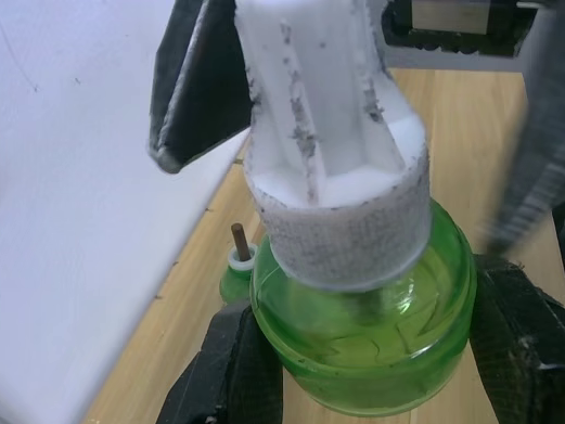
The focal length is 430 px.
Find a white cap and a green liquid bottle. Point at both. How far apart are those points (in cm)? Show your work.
White cap: pixel (336, 167), depth ~ 5.7 cm
Green liquid bottle: pixel (401, 368), depth ~ 7.3 cm
Offset in the image plane ~ 3.3 cm
Depth offset = 7.3 - 5.7 = 1.6 cm
Straight-line distance = sqrt(offset in the image plane**2 + depth offset**2) = sqrt(3.3**2 + 1.6**2) = 3.7 cm
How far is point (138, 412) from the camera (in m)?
0.26
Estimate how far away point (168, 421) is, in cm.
6.3
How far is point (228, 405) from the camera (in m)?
0.06
